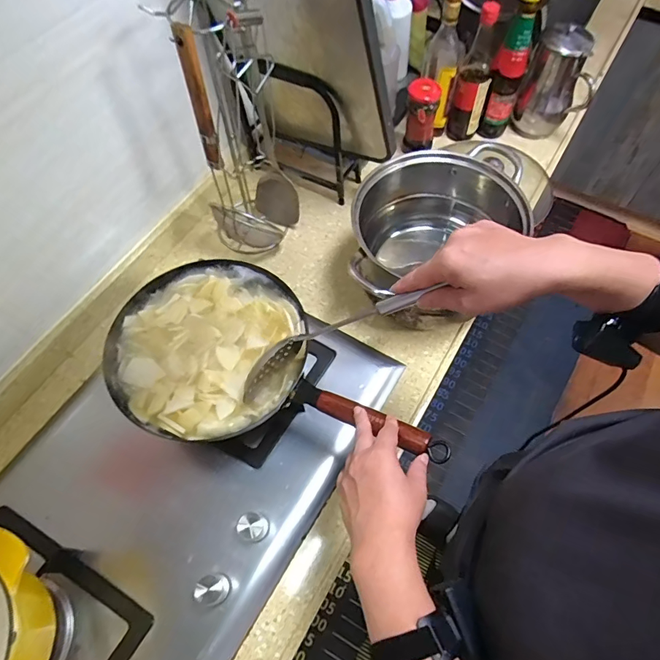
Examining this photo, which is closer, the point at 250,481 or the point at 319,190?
the point at 250,481

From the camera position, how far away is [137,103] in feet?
2.404

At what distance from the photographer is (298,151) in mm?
974

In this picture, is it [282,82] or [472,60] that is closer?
[282,82]

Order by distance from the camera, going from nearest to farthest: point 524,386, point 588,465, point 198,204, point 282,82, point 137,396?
point 588,465, point 137,396, point 282,82, point 198,204, point 524,386

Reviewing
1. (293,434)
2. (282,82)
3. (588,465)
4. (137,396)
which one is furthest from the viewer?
(282,82)

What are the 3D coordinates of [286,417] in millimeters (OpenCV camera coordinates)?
(-69, 145, 703)

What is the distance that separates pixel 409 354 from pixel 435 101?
542 millimetres

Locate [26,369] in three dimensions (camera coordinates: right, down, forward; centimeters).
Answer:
(-48.2, 6.6, 72.7)

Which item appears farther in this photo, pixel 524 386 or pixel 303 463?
pixel 524 386

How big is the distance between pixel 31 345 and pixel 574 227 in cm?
211.3

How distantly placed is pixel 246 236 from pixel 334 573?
0.628 m

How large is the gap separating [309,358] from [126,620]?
449 mm

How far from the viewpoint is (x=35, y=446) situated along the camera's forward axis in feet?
2.379

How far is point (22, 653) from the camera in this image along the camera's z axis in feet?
1.551

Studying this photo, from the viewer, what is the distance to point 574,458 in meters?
0.345

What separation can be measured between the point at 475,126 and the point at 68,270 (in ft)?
2.898

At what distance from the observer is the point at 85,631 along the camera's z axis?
55.9 cm

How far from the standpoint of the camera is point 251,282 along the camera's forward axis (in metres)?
0.693

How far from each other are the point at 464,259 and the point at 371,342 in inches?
15.36

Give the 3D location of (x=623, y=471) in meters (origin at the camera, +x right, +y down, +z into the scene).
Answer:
(0.207, 0.100, 0.286)

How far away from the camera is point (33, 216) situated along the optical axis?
66.8cm

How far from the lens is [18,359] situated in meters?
0.724
